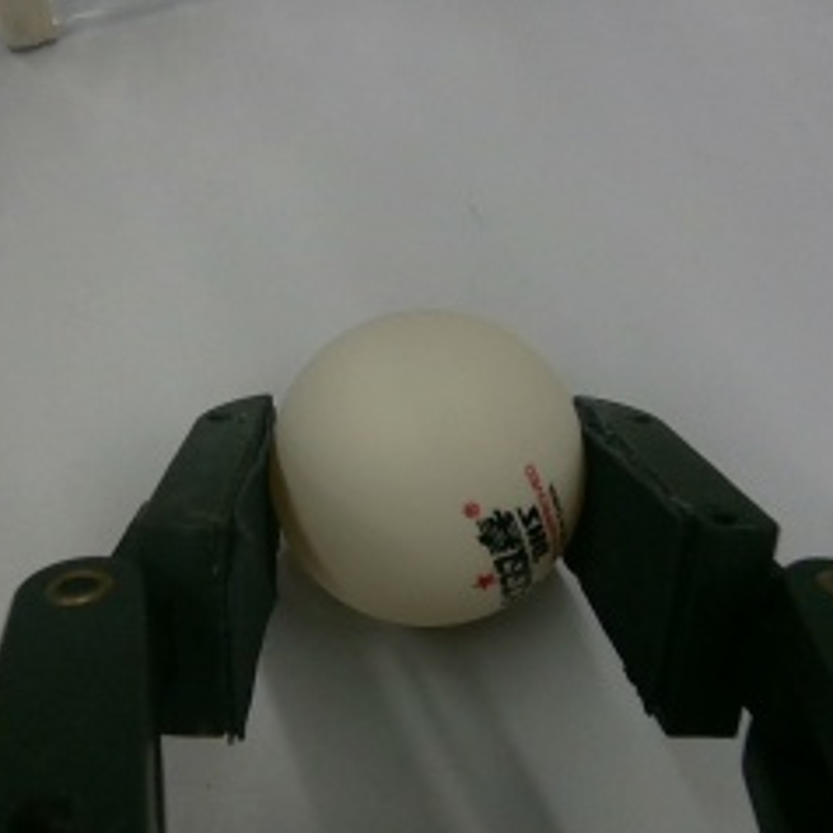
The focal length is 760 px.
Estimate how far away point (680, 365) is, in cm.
12.8
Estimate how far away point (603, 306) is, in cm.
13.2
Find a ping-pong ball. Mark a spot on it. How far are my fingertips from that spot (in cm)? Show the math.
Where the fingertips would meet: at (418, 470), depth ≈ 11.2 cm
Ping-pong ball: at (428, 474), depth ≈ 7.5 cm
Ahead = object depth - fingertip depth = 7.5 - 11.2 = -3.7 cm
Right of the fingertips ≈ -0.2 cm
Down from the fingertips ≈ -0.2 cm
Total distance = √(ahead² + right² + down²) = √((-3.7)² + (-0.2)² + (-0.2)²) = 3.7 cm
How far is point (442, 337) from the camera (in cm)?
8.3
